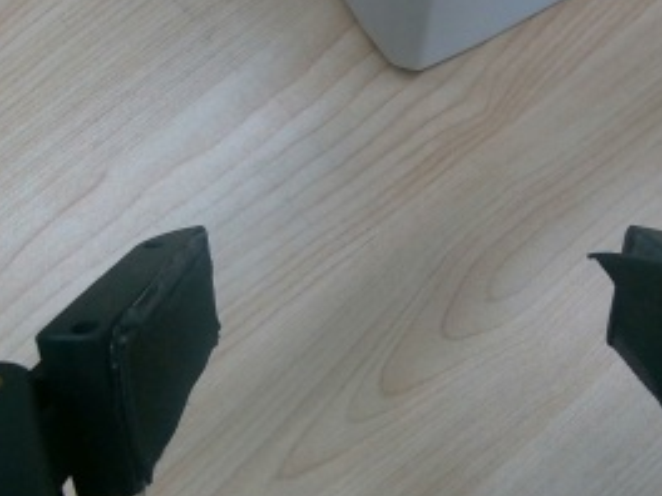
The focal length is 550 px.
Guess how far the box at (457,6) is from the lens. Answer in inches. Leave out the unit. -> 6.8
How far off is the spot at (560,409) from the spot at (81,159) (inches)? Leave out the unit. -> 7.9
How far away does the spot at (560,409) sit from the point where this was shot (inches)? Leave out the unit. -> 7.3
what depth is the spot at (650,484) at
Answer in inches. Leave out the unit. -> 7.0
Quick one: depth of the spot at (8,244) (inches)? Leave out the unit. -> 8.3
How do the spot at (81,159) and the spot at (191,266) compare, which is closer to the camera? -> spot at (191,266)
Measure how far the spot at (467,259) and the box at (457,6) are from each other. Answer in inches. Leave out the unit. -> 3.4
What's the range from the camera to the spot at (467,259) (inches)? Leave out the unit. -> 7.8
